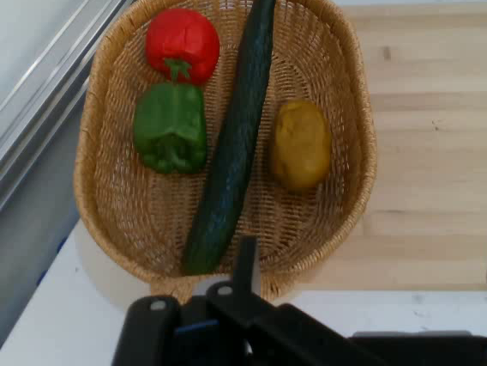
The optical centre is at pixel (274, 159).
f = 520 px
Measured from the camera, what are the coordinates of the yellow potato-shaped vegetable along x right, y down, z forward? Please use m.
(0.025, -0.020, 0.469)
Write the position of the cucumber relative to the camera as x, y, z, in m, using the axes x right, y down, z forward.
(-0.047, 0.039, 0.458)
